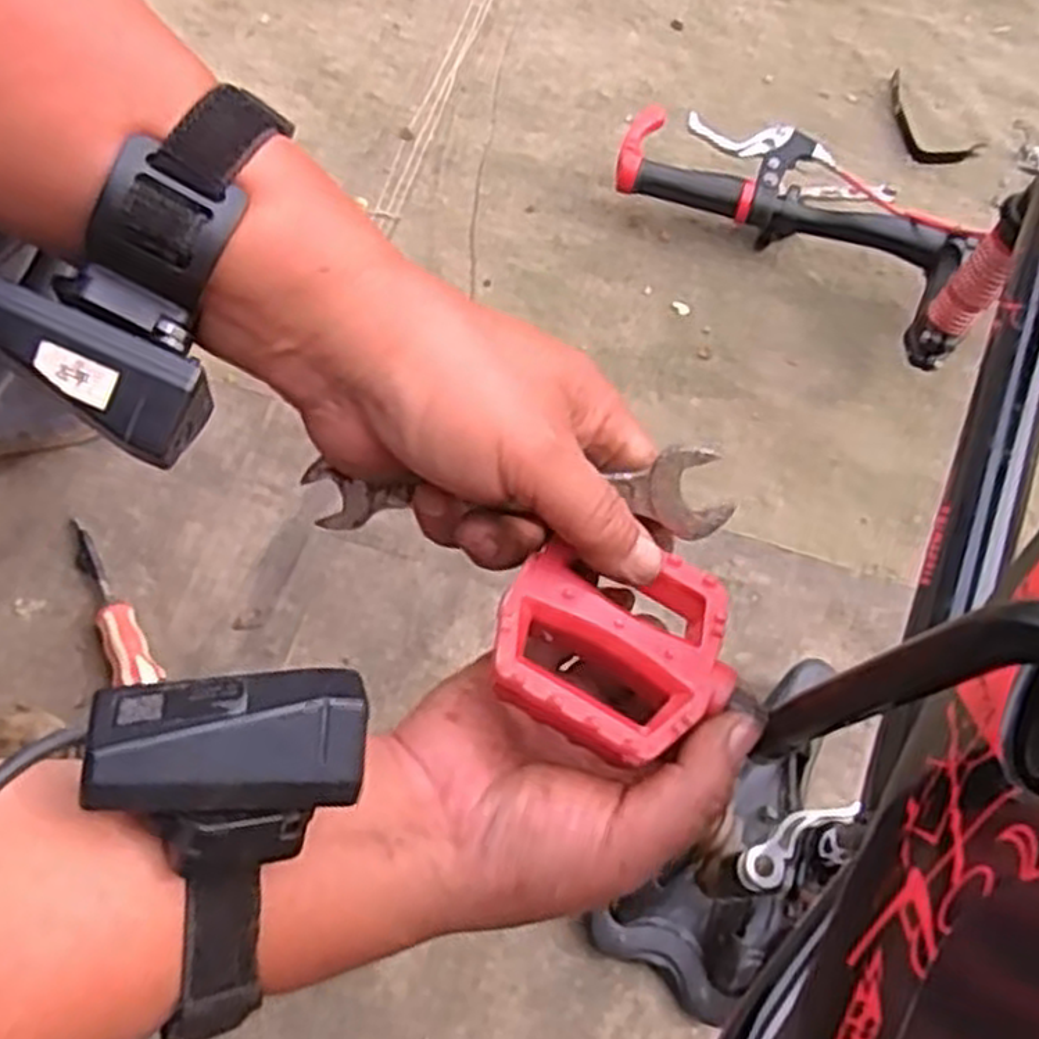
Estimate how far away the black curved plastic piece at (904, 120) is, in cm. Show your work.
Endpoints: (887, 80), (977, 157)
True size ≈ 11.0 cm
Size in the image = √((977 - 887)² + (157 - 80)²) = 118 px
Focal length ≈ 1000 px
Distance from the camera = focal length · true size / size in the image = 1000 · 11.0 / 118 = 93.2 cm
